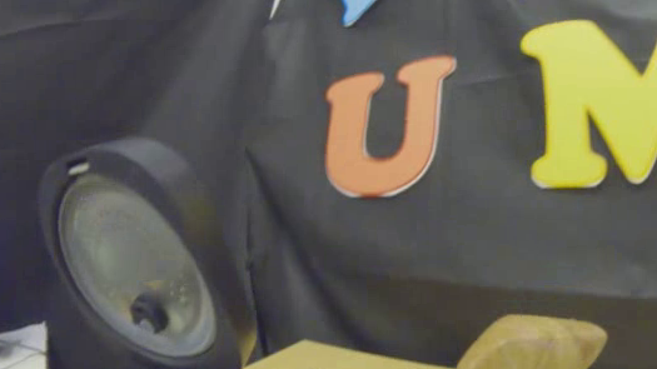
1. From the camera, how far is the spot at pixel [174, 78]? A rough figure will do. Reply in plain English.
It's about 115 centimeters away.
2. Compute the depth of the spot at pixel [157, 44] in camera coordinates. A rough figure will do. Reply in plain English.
Approximately 114 centimeters.
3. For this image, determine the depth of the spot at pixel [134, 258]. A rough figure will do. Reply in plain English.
It's roughly 31 centimeters from the lens.
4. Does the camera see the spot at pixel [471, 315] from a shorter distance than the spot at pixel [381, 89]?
yes
